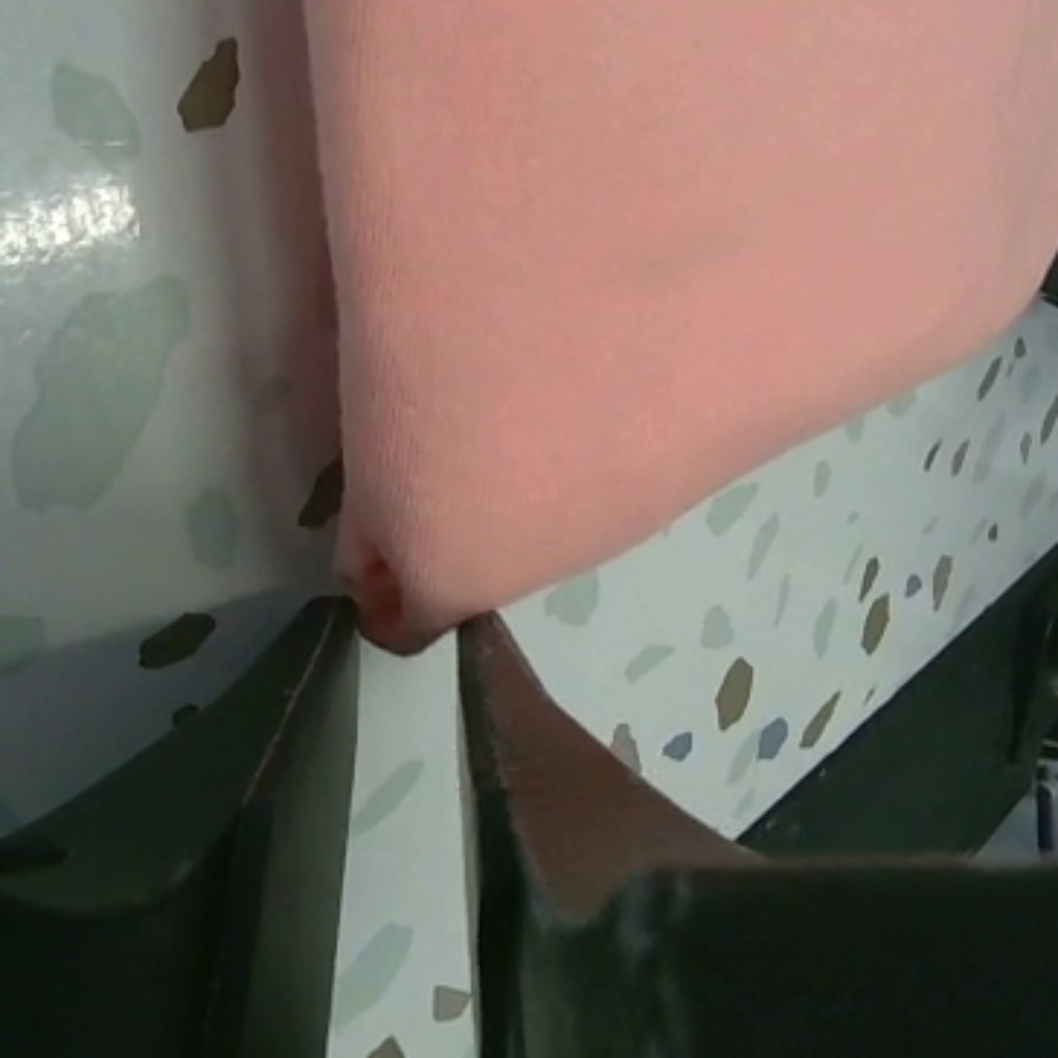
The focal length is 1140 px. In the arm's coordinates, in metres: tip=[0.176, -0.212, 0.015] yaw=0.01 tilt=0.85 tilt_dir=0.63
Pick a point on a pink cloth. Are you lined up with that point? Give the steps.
Pink cloth: pixel (716, 33)
Going straight down, the gripper lands at: (404, 623)
Offset right in the image ≈ 0.041 m
Offset up in the image ≈ 0.072 m
Image right, in the arm's axes = (cos(yaw), sin(yaw)) = (cos(0.01), sin(0.01)) = (1.000, 0.010)
Image up, in the arm's axes = (-sin(yaw), cos(yaw)) = (-0.010, 1.000)
Move = offset right * image right + offset up * image up = 0.041 * (1.000, 0.010) + 0.072 * (-0.010, 1.000) = (0.040, 0.072) m
New position = tip + move = (0.176, -0.212) + (0.040, 0.072) = (0.216, -0.140) m
Length of the move = sqrt(0.040^2 + 0.072^2) = 0.082 m
Lined up (within 0.02 m)? 0.082 >= 0.02, so no
